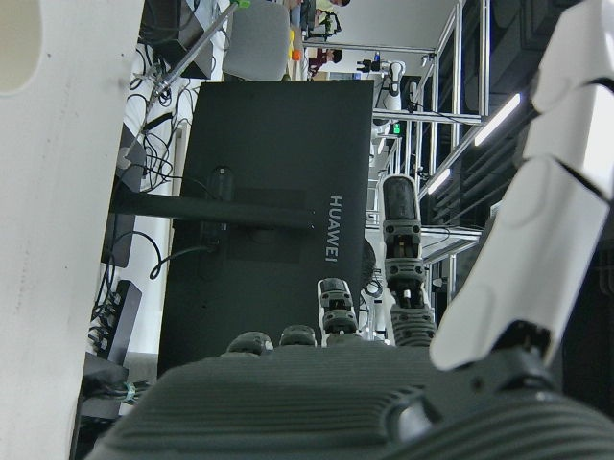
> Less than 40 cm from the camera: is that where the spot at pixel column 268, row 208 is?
no
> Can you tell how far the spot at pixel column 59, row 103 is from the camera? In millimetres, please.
Roughly 427 mm.
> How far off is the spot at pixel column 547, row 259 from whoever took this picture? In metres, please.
Looks like 0.074 m.
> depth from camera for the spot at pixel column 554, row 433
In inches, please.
Maybe 2.5 in.
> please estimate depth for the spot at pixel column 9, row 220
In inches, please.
I'd estimate 14.5 in.
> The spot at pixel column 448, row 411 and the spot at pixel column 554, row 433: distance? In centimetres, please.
That's roughly 1.6 cm.
